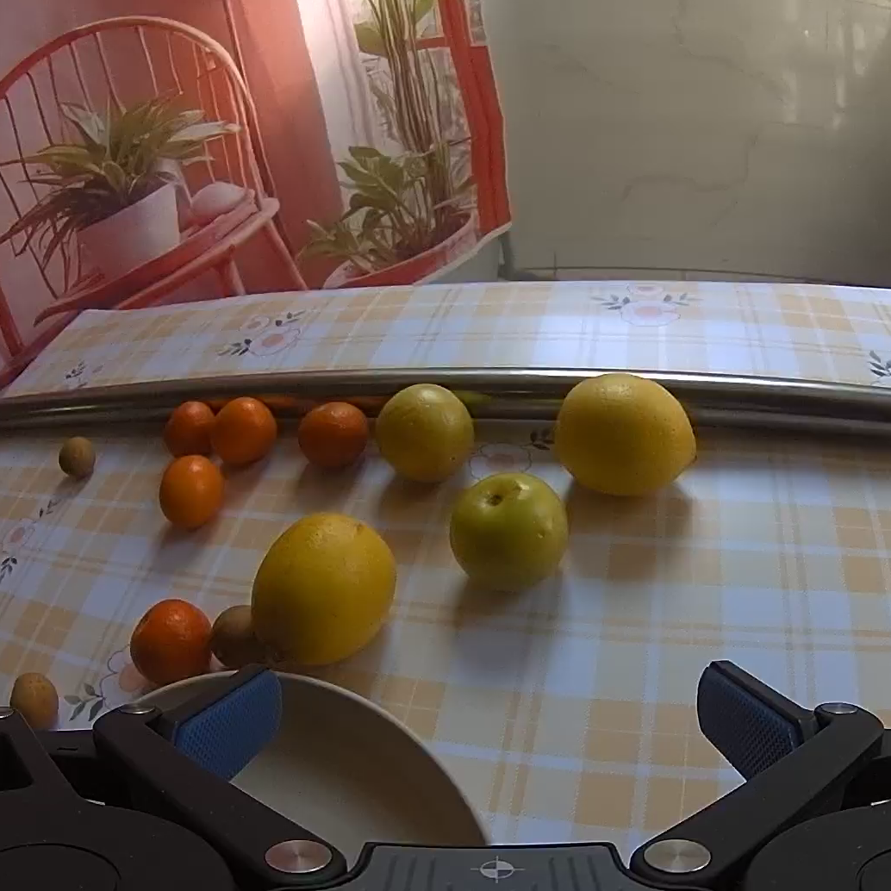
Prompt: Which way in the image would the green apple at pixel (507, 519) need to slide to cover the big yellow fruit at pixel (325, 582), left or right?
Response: left

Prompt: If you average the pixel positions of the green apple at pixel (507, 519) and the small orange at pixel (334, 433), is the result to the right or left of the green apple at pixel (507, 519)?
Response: left

